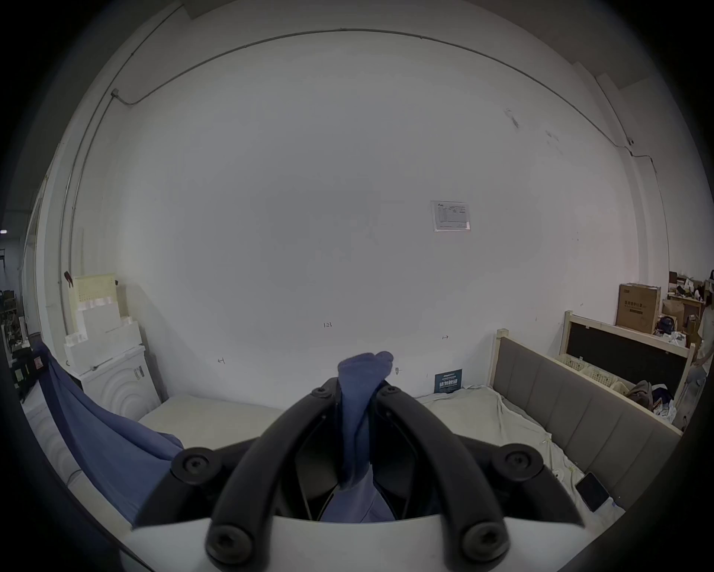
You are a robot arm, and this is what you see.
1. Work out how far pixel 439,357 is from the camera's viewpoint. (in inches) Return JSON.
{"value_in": 42.1}
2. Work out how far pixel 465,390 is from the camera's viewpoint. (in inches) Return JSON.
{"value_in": 40.0}
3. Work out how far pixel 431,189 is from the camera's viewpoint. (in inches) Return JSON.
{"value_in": 39.1}
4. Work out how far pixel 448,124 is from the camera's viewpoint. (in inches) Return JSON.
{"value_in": 37.9}
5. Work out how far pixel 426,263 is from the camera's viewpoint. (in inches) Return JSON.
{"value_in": 40.3}
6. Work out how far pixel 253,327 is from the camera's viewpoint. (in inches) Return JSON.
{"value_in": 39.3}
